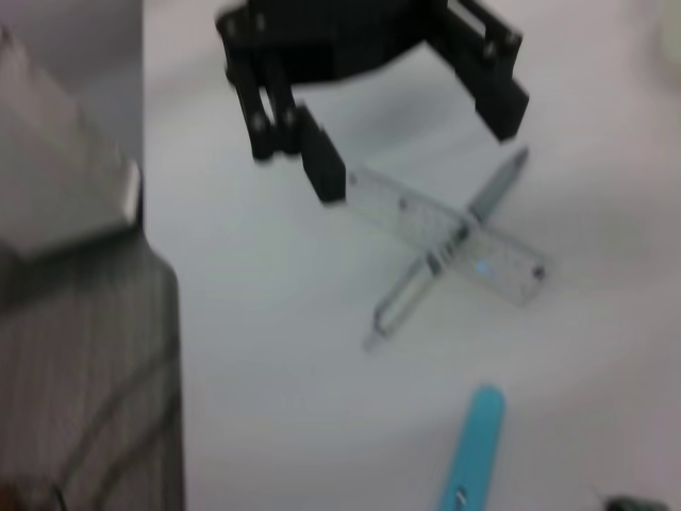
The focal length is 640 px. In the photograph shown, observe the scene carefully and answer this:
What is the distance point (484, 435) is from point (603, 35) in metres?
0.271

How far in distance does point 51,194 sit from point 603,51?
141.1cm

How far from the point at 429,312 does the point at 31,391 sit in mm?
1426

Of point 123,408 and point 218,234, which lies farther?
point 123,408

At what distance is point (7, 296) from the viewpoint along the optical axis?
172.5cm

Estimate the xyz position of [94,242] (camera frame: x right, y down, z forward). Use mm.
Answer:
(-674, -41, 1724)

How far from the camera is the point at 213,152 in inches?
18.99

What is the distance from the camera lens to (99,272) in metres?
1.647

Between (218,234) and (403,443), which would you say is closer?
(403,443)

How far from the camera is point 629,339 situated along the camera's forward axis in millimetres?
291

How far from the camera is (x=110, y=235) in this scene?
1706mm

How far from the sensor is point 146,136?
1.732ft

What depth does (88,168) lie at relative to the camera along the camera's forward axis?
1.544 meters

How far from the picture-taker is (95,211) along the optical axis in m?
1.593

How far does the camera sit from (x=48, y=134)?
1448 millimetres

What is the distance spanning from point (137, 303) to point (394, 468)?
4.408 feet

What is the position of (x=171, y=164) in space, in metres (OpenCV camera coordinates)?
(-0.134, -0.071, 0.491)

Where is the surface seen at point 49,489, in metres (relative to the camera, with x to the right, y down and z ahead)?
(-0.606, 0.471, 1.322)

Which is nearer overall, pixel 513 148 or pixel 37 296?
pixel 513 148

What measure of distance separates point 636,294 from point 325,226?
18.0cm

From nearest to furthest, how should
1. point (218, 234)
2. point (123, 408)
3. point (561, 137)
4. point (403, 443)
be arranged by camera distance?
point (403, 443) < point (561, 137) < point (218, 234) < point (123, 408)

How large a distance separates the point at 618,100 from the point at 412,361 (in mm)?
195

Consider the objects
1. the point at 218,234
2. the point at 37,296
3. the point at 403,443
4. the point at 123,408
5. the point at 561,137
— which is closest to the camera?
the point at 403,443
